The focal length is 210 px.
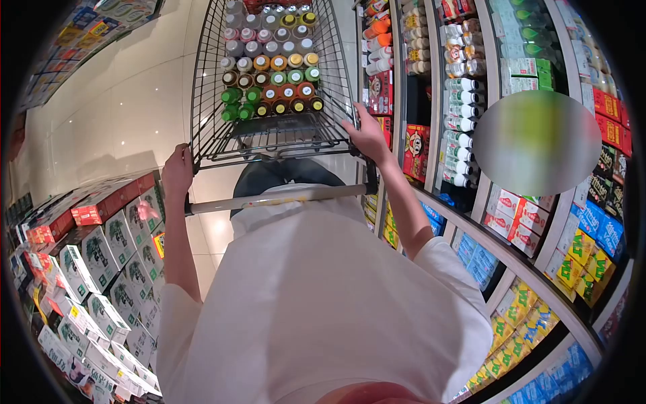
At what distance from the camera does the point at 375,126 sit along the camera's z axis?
0.481 meters

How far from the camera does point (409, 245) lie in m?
0.434

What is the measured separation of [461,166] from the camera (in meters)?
0.603

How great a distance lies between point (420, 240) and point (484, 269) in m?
0.330

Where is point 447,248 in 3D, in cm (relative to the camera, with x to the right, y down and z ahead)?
(22.1, 7.8, 31.3)

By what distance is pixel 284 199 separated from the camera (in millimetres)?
489

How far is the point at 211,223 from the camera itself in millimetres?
1377

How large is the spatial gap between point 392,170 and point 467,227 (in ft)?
0.971

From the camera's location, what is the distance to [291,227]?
35.7 cm

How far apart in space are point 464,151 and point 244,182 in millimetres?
755

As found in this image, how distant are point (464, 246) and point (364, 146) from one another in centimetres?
49.4

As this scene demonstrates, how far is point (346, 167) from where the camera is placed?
1.746 metres

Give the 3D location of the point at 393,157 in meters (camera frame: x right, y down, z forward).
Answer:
(0.171, -0.111, 0.467)

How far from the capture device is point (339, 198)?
20.94 inches

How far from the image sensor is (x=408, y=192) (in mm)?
441

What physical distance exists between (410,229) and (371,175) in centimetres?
17.3

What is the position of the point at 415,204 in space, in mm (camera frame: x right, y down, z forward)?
(210, 1, 436)
